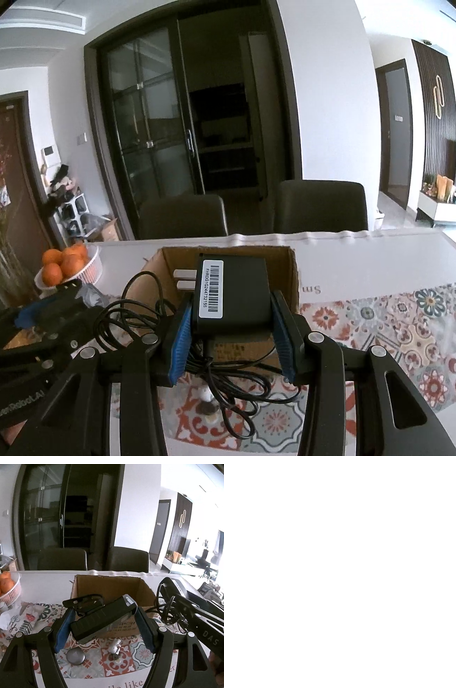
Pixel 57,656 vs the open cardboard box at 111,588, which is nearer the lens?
pixel 57,656
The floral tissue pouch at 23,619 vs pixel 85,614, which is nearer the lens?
pixel 85,614
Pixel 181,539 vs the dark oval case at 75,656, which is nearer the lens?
the dark oval case at 75,656
